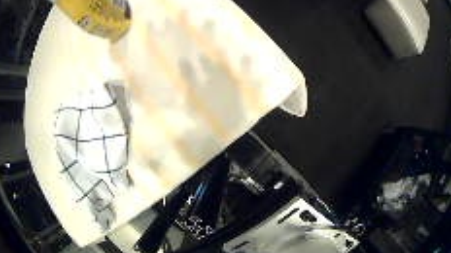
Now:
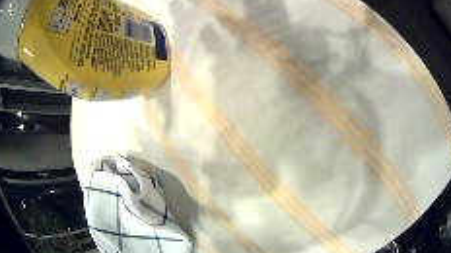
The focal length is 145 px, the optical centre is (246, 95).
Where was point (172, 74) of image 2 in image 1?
[130, 30]
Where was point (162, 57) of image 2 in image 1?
[127, 18]
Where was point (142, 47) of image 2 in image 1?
[119, 12]
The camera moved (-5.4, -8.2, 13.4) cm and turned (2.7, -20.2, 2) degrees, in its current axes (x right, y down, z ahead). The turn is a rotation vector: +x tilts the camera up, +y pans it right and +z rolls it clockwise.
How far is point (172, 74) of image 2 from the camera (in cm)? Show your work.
Match in image 1: (130, 30)
Lens distortion: too large to triangulate
Depth by eye: about 13.6 cm
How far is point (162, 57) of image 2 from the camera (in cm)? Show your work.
Match in image 1: (127, 18)
Lens distortion: too large to triangulate
Depth by eye: about 12.6 cm
